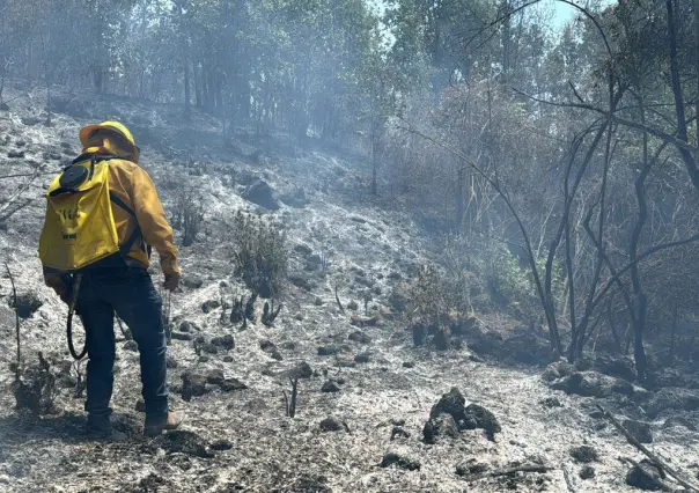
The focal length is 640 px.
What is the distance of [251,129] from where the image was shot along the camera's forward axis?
26047mm

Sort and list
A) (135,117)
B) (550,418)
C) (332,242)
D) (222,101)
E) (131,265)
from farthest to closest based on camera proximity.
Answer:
(222,101)
(135,117)
(332,242)
(550,418)
(131,265)

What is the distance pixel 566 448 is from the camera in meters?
4.59

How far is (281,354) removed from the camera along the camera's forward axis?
267 inches

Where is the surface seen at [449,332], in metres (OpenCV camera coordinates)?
(1.29, 1.11, 8.23)

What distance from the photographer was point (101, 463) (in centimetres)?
316

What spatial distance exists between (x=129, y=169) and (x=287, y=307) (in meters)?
5.28

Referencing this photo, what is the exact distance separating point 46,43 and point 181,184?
1694cm

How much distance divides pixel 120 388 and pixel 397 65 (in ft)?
72.0

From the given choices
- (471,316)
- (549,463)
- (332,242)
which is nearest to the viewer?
(549,463)

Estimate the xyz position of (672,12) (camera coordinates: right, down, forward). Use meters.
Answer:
(3.02, -2.19, 5.98)

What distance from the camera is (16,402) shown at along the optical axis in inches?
149

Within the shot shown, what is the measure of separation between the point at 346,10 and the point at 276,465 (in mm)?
27854

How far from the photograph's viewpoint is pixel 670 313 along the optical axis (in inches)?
341

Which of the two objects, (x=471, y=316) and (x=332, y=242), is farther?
(x=332, y=242)

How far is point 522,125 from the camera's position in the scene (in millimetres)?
12711

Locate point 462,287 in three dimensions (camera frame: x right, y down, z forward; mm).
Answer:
(1726, 628, 9789)

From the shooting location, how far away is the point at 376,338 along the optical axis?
817 centimetres

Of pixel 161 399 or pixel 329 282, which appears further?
pixel 329 282

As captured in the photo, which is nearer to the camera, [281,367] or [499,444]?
[499,444]

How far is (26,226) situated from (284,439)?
238 inches

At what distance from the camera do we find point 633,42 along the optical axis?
6152 millimetres

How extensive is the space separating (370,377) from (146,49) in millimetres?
29215
